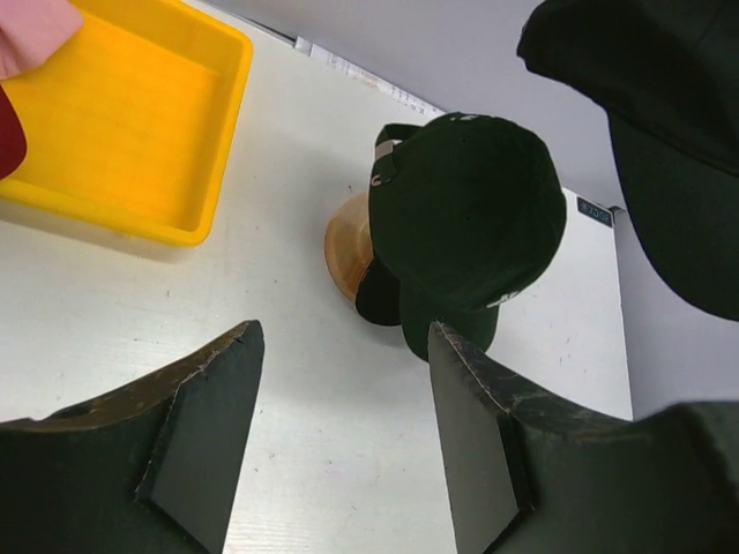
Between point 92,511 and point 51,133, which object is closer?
point 92,511

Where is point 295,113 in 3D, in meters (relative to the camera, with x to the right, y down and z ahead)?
(-0.083, -0.211, 0.568)

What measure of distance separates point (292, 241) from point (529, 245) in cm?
26.3

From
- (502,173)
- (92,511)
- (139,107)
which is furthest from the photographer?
(139,107)

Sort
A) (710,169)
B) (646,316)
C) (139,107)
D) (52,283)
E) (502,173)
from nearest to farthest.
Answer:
(710,169) < (502,173) < (52,283) < (139,107) < (646,316)

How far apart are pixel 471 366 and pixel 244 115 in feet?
1.657

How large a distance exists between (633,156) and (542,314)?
1.669 feet

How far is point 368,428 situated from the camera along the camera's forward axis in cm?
51.7

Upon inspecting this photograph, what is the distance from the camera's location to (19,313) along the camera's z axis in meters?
0.377

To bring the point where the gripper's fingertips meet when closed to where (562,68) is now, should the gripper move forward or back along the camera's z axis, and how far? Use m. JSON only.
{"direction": "forward", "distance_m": 0.119}

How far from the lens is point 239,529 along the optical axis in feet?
1.390

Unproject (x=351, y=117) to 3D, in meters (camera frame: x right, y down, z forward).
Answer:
(-0.013, -0.223, 0.614)

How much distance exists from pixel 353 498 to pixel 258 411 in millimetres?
144

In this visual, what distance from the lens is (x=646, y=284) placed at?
2.834 ft

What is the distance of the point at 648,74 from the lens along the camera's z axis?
0.239m

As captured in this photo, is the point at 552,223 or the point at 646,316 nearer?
the point at 552,223

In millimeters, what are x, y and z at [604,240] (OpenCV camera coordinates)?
(469, -79, 867)

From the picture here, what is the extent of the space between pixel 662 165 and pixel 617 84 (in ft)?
0.169

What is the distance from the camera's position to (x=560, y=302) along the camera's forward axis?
2.463 feet

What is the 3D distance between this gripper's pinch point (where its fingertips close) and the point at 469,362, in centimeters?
5.4

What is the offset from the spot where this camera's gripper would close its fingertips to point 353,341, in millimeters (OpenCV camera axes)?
(-3, 53, 384)

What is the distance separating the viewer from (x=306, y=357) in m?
0.499

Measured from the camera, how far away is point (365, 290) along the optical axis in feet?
1.630

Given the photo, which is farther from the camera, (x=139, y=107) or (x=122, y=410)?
(x=139, y=107)

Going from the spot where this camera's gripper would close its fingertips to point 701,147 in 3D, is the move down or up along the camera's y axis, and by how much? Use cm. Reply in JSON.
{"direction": "up", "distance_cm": 8.7}

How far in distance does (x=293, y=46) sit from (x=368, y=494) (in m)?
0.569

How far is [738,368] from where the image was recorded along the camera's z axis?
0.711 metres
